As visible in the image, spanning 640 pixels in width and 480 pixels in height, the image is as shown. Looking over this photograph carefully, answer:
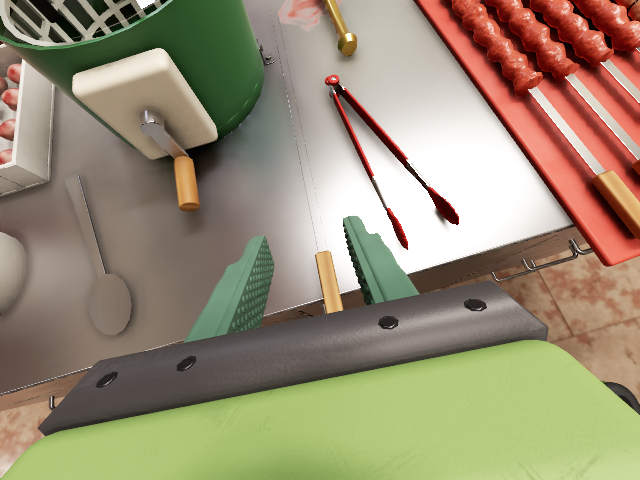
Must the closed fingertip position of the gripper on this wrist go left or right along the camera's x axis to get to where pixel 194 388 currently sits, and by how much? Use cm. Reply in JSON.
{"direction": "left", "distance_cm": 1.9}

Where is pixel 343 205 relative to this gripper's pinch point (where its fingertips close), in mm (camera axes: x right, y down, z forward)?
(39, -47, 182)

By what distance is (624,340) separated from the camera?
1.057 metres

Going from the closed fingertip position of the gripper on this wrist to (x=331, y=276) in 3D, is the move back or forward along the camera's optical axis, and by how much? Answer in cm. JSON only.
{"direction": "forward", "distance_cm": 14.1}

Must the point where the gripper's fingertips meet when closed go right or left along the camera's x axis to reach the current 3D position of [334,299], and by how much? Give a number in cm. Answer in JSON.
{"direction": "right", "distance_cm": 2.5}

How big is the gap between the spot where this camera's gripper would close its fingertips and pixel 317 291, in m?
0.163

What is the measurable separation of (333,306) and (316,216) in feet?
0.386

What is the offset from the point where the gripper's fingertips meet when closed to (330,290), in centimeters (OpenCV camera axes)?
(2.0, 5.6, 13.6)

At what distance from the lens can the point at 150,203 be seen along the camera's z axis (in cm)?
40.1

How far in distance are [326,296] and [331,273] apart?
27 mm

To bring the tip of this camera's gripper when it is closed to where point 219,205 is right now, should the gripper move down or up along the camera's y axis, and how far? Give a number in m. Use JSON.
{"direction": "up", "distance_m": 0.050}

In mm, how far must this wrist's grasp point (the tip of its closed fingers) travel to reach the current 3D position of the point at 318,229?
174

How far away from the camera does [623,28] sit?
36.2 cm

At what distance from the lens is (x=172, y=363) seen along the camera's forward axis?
2.77 inches

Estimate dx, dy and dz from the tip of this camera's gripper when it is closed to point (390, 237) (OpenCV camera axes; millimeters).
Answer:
(96, -5, 162)

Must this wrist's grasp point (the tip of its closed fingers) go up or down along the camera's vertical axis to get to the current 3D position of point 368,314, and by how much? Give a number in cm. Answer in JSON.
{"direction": "down", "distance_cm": 1.7}

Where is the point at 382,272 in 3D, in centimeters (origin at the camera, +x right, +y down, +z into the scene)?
(2.4, 1.2, 10.8)

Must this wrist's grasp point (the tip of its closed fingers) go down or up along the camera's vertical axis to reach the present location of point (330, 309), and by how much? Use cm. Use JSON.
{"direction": "down", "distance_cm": 7.6}

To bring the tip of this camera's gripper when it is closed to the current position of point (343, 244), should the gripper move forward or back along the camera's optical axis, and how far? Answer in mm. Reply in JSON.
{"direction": "forward", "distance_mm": 166}
